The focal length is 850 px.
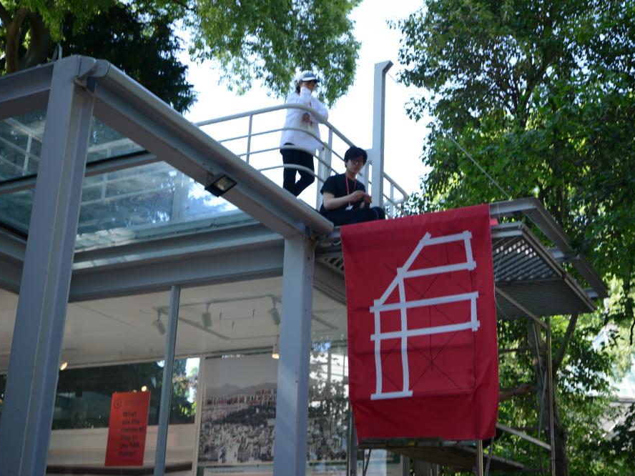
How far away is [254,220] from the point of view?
8.85 m

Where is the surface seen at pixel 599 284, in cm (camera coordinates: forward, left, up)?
(953, -318, -52)

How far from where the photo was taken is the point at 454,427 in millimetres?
7395

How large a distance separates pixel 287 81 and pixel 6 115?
60.5ft

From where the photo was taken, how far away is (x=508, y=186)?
46.1 feet

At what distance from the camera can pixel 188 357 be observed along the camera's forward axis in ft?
29.1

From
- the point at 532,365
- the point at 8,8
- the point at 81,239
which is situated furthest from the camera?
the point at 8,8

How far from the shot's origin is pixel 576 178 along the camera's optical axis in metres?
14.0

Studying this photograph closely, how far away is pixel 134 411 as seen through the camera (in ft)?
28.6

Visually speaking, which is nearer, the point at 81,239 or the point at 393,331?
the point at 393,331

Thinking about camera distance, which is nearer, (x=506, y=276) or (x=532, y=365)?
(x=506, y=276)

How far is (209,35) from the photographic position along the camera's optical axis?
22230 mm

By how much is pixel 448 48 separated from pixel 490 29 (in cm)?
114

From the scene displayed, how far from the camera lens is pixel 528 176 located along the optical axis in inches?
545

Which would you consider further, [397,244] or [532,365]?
[532,365]

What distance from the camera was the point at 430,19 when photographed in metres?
17.4

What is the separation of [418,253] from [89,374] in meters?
3.83

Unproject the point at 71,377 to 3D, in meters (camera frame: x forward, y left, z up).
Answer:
(9.17, 2.65, -1.51)

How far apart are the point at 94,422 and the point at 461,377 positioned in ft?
12.8

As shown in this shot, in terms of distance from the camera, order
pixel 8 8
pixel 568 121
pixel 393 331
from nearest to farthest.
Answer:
pixel 393 331, pixel 568 121, pixel 8 8

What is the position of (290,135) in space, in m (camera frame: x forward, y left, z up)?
(9.71, 0.31, 1.17)

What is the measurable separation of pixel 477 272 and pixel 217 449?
3194 millimetres

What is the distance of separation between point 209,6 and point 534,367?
510 inches
